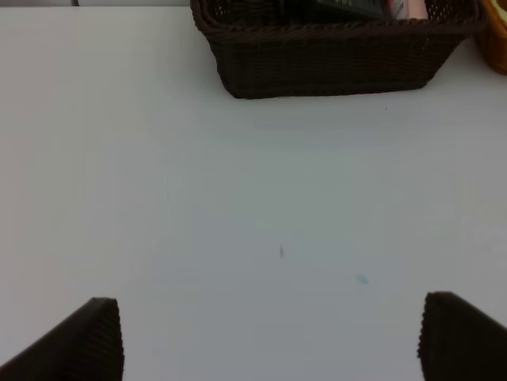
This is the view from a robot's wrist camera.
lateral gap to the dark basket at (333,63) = 3.0 in right
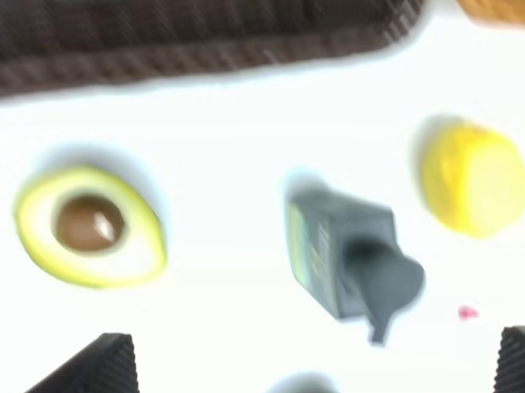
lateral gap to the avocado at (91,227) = 4.5 in left
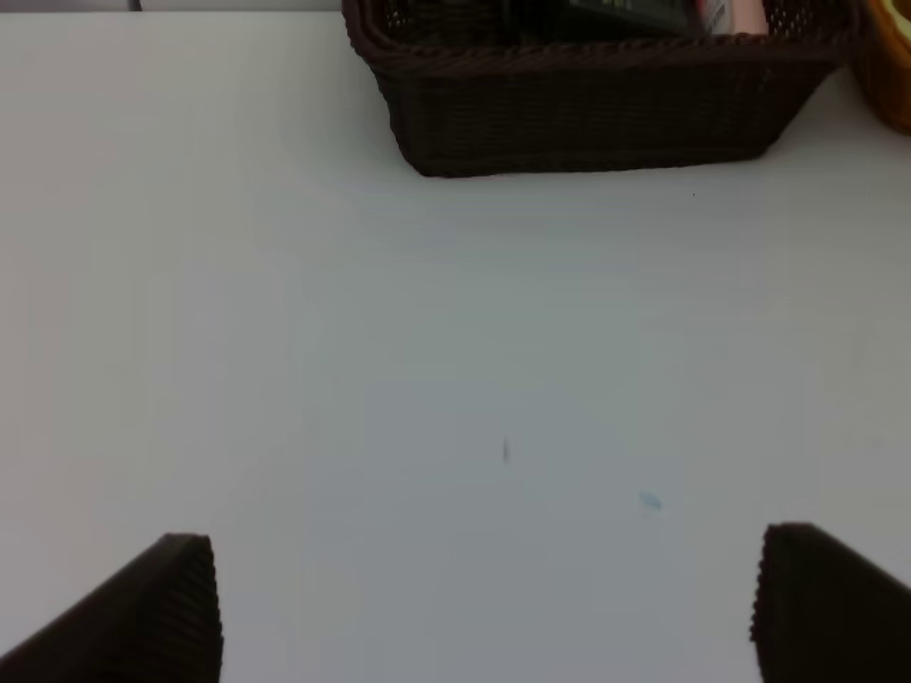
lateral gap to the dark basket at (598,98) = 3.0 in right
